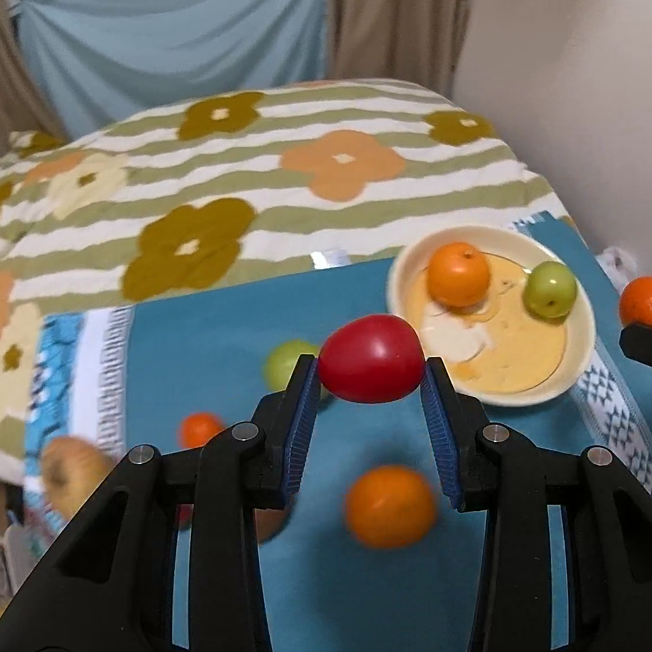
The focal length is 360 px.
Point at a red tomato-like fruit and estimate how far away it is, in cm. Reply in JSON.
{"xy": [372, 360], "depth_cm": 10.6}
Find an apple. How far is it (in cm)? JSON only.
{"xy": [551, 290], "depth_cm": 29.4}
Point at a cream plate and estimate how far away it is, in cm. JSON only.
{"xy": [506, 244], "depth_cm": 36.3}
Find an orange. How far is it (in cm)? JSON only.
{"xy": [391, 508], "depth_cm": 17.7}
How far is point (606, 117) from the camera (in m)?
0.713
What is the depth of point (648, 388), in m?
0.273
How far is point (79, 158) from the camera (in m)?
0.749
